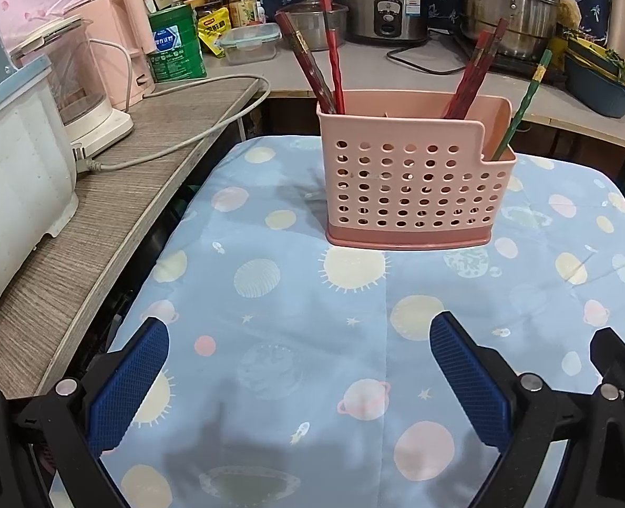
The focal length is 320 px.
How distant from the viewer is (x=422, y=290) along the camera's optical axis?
0.29 metres

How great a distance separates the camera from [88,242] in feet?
0.92

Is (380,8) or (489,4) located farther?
(380,8)

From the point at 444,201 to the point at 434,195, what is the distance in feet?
0.05

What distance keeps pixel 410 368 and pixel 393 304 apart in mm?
64

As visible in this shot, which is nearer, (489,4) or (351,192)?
(351,192)

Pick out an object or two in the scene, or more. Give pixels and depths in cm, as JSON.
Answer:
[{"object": "worktop", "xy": [296, 302], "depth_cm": 29.9}, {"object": "pink perforated plastic utensil caddy", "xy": [417, 175], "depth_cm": 26.2}, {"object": "green chopstick", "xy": [522, 112], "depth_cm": 24.4}]

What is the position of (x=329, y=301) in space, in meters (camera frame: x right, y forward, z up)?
(0.016, 0.297, -0.044)

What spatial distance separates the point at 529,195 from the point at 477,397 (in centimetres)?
39.9

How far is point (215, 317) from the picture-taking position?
292mm

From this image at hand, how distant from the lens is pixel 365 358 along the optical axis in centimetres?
25.8

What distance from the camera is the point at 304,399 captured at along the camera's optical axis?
240mm

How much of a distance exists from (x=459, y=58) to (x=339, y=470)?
0.88 m

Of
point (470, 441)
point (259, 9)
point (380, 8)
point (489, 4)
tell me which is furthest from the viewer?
point (259, 9)

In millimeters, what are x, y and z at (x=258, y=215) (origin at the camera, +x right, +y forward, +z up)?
(-63, 377, 45)

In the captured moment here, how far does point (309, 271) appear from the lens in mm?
321

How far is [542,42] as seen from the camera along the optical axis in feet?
1.67

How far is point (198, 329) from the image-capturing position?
284 millimetres
